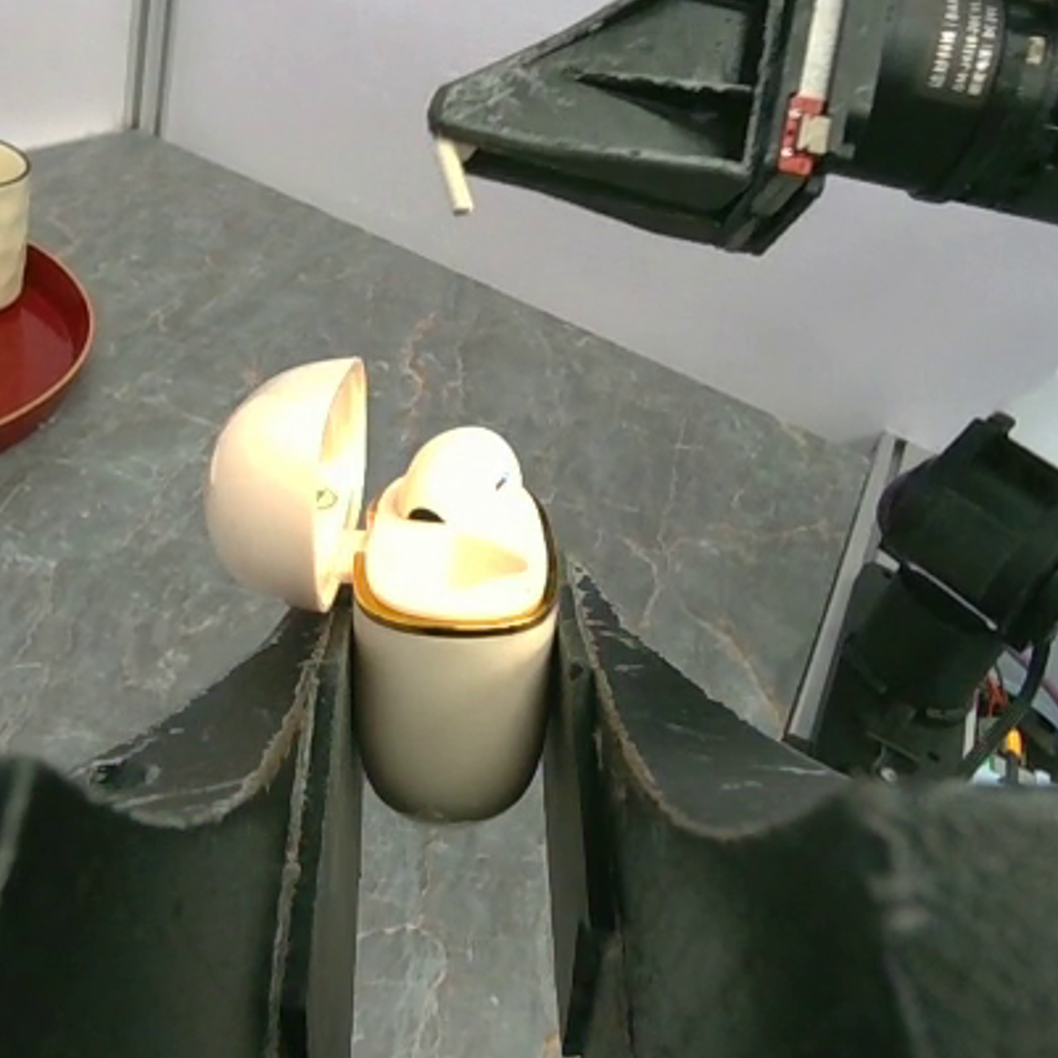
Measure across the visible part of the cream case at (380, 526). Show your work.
Actual size ≈ 5.3 cm
Edge pixels: (278, 374), (537, 760)
Size in pixels = √((537 - 278)² + (760 - 374)²) = 465 px
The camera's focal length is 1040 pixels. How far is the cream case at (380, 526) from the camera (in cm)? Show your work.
Depth = focal length · actual size / size in pixels = 1040 · 5.3 / 465 = 11.9 cm
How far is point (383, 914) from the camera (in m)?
0.37
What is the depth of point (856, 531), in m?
0.67
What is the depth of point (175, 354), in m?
0.65
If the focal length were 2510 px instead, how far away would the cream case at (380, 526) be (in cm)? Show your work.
Depth = focal length · actual size / size in pixels = 2510 · 5.3 / 465 = 28.6 cm
